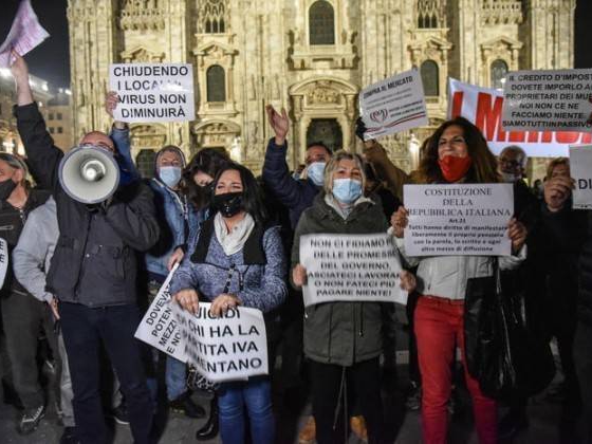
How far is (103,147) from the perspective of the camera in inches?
137

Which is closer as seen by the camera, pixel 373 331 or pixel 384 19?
pixel 373 331

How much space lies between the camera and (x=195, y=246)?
3.30 meters

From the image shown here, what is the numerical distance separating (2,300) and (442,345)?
12.5 feet

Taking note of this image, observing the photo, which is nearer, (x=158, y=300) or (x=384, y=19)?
(x=158, y=300)

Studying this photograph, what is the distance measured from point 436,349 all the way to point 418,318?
0.23 meters

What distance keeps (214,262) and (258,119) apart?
22908mm

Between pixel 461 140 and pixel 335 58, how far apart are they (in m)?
24.0

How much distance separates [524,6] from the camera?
87.1ft

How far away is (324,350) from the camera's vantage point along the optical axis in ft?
10.3

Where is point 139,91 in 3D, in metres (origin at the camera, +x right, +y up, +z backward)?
(-1.82, 1.52, -5.60)

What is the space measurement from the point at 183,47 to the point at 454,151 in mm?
25092

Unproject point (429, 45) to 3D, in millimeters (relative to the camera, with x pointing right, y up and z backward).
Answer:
(7194, 9469, -26016)

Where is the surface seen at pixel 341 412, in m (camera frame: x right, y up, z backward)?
(0.32, -1.35, -3.41)

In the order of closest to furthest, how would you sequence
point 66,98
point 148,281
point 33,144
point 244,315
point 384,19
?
point 244,315 < point 33,144 < point 148,281 < point 384,19 < point 66,98

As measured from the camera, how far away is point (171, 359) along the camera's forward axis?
450 cm

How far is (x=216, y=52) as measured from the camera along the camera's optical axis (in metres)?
26.0

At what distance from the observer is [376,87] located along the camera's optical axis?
5.98 meters

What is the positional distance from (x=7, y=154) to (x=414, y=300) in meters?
3.99

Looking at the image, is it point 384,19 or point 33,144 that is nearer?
point 33,144

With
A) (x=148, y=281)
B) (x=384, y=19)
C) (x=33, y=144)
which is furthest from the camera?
(x=384, y=19)

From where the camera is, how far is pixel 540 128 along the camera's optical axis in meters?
5.76

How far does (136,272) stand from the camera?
393cm
